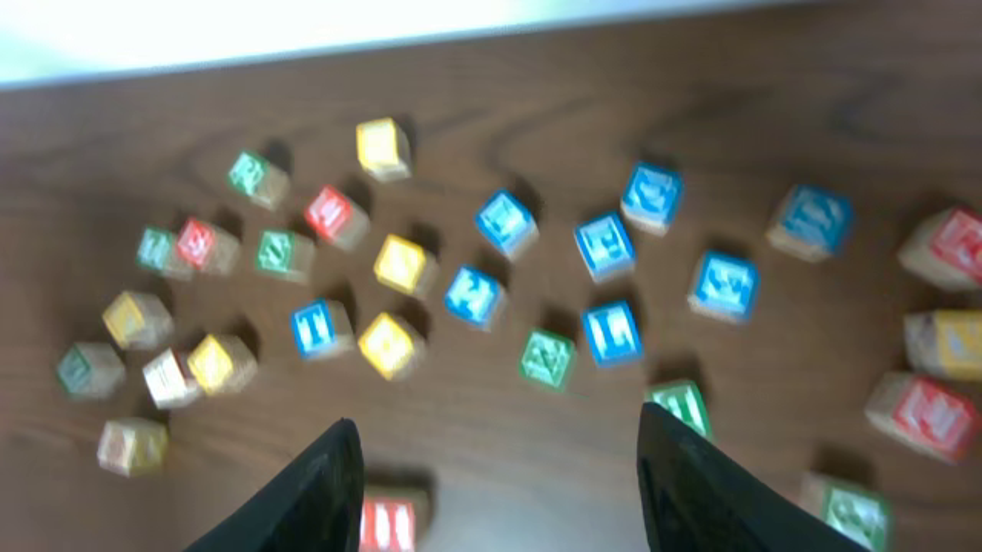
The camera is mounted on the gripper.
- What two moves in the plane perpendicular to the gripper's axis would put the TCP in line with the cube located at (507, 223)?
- Right by 1.3 cm, down by 3.9 cm
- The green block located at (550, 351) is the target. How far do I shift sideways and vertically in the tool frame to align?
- Right by 4.0 cm, down by 10.7 cm
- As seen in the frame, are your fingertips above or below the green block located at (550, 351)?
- Below
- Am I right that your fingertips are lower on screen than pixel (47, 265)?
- Yep
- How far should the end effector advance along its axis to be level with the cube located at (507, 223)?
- 25.1 cm
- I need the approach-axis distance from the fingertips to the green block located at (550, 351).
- 19.8 cm
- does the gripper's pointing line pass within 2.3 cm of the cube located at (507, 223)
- Nope
